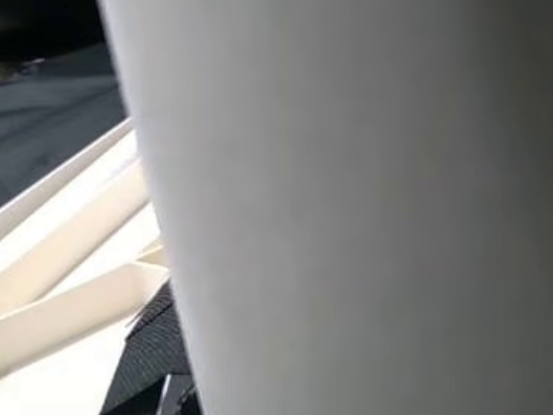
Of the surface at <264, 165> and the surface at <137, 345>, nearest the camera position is the surface at <264, 165>.
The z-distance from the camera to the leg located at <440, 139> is 0.04 m.
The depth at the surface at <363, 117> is 0.04 m.
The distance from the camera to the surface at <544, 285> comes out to 0.05 m.
